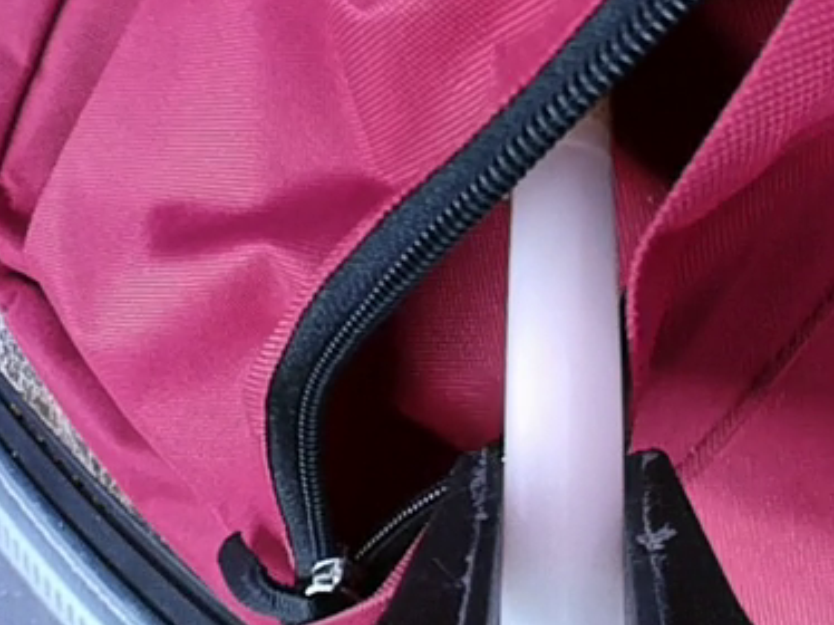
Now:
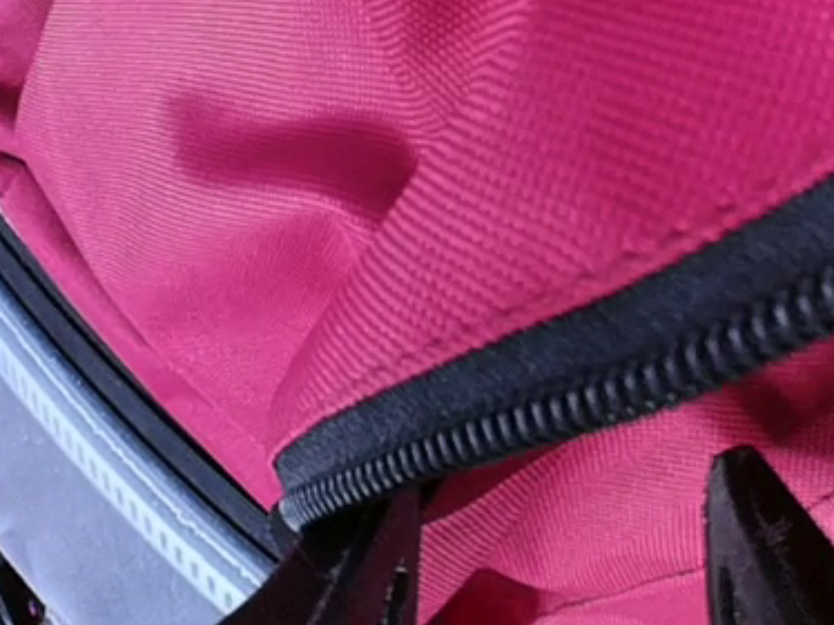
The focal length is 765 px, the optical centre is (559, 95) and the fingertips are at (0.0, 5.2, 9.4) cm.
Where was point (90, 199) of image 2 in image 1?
[84, 294]
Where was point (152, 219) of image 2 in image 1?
[136, 297]
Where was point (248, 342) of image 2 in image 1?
[207, 400]
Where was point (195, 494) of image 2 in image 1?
out of view
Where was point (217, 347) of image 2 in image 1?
[182, 413]
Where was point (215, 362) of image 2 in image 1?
[180, 430]
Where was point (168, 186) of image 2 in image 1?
[151, 270]
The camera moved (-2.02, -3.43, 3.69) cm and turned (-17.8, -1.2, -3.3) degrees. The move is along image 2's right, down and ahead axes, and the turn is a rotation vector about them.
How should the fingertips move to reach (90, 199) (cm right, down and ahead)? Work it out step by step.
Same point in image 1: (84, 294)
Lens distortion: too large to triangulate
Depth ≈ 14.5 cm
Right of the camera ≈ -10.3 cm
Down from the camera ≈ 2.3 cm
From the fingertips = (right, down, depth) - fingertips = (-10.3, 2.3, 14.5) - (0.0, 5.2, 9.4) = (-10.3, -2.9, 5.1) cm
Would closing now pinch that exact spot? no
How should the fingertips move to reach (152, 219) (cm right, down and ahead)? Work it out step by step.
Same point in image 1: (136, 297)
Lens distortion: too large to triangulate
Depth ≈ 13.4 cm
Right of the camera ≈ -8.0 cm
Down from the camera ≈ 2.4 cm
From the fingertips = (right, down, depth) - fingertips = (-8.0, 2.4, 13.4) - (0.0, 5.2, 9.4) = (-8.0, -2.8, 4.0) cm
Would closing now pinch that exact spot? no
